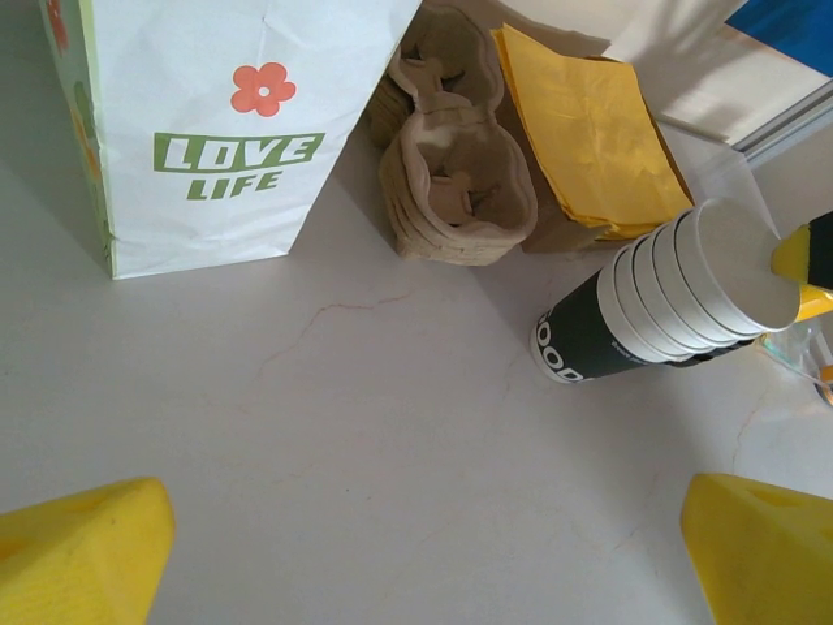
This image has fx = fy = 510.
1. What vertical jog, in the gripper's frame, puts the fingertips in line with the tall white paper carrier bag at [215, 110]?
5.7 cm up
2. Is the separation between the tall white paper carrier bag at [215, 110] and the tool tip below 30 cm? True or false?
True
